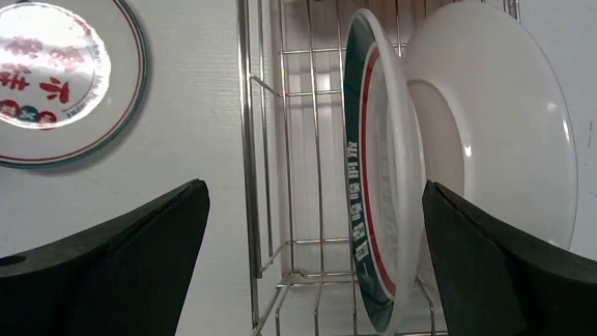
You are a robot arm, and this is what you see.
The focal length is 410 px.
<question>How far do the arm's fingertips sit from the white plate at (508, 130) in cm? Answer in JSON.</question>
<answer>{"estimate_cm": 10.0}</answer>
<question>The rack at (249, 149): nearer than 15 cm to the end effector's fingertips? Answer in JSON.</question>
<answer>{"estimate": true}</answer>
